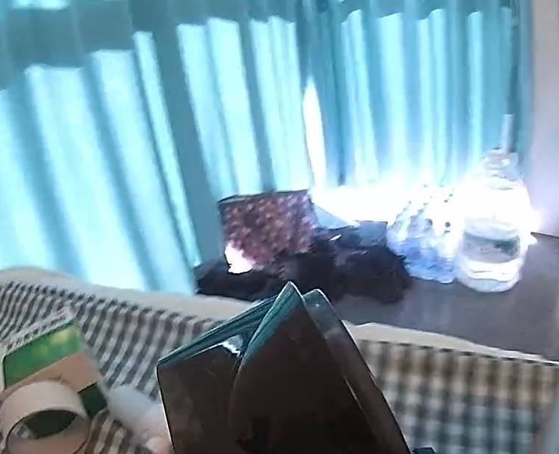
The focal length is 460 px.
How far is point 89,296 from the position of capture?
53.6 cm

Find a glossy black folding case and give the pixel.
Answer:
(283, 433)

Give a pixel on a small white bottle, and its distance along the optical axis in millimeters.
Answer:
[142,411], 339 millimeters

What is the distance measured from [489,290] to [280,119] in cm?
102.7

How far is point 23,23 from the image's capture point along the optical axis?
31.82 inches

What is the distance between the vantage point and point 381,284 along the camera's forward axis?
1.466 metres

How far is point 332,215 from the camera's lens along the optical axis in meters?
1.825

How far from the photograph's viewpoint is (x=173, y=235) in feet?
4.217

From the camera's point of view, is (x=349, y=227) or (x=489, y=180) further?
(x=349, y=227)

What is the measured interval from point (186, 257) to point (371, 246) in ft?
2.098

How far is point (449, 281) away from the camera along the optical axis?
1.472 metres

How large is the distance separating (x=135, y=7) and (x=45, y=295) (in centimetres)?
88.7

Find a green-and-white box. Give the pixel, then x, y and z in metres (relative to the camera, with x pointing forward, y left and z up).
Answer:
(46, 359), at (0.353, 0.206, -0.104)

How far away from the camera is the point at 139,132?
1137 millimetres

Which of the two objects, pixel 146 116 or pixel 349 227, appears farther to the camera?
pixel 349 227

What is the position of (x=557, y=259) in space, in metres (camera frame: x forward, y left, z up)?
(1.522, -1.048, -0.073)

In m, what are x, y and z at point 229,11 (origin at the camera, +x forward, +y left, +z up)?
(1.479, 0.177, 0.764)

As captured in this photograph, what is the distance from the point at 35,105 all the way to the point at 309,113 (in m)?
1.309

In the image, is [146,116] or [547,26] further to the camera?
[547,26]

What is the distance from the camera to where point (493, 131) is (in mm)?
1728
